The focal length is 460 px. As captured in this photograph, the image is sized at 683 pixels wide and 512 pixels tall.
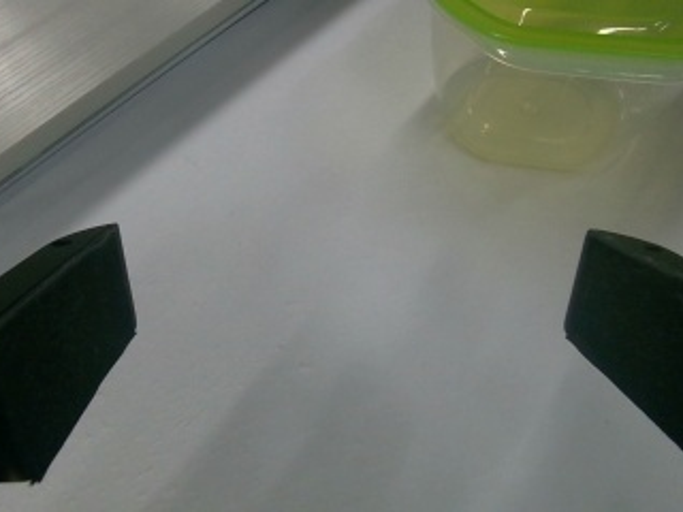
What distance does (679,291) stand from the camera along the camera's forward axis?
70 mm

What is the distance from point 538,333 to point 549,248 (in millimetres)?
32

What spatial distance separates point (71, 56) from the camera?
0.205 meters

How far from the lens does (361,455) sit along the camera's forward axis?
0.416ft

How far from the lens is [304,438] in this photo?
0.425ft

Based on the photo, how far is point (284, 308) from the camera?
15.1cm

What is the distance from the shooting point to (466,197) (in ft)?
0.567

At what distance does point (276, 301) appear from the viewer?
15.3 centimetres

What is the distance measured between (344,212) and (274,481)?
9.2 cm

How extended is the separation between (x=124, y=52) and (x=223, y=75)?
0.044 meters

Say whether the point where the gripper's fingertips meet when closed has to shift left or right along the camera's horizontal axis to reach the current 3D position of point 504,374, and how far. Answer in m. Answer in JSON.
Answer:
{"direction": "right", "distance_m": 0.044}

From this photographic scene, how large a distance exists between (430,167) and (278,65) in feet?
0.304

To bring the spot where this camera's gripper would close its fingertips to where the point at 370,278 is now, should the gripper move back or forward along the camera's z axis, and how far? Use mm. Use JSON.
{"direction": "forward", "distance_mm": 44}

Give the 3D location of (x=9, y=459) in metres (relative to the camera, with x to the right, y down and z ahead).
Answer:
(-0.045, 0.028, 0.061)

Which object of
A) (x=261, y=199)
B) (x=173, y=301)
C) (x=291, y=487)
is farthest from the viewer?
(x=261, y=199)

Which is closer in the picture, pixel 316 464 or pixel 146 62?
pixel 316 464

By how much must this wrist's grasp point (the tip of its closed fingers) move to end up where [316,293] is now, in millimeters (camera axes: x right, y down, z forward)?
(-12, 10, 42)

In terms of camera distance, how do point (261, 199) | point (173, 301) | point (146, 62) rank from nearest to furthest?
1. point (173, 301)
2. point (261, 199)
3. point (146, 62)

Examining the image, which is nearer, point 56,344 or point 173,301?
point 56,344

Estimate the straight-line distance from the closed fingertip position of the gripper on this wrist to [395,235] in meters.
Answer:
0.056

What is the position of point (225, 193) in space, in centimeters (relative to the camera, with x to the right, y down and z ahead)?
(-4.5, -2.4, 17.8)

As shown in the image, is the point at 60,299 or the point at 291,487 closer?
the point at 60,299

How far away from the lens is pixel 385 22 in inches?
9.13

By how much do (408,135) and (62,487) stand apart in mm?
168

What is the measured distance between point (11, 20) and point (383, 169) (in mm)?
205

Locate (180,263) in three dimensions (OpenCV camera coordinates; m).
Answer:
(-0.057, 0.003, 0.161)

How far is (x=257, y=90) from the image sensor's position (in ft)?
0.684
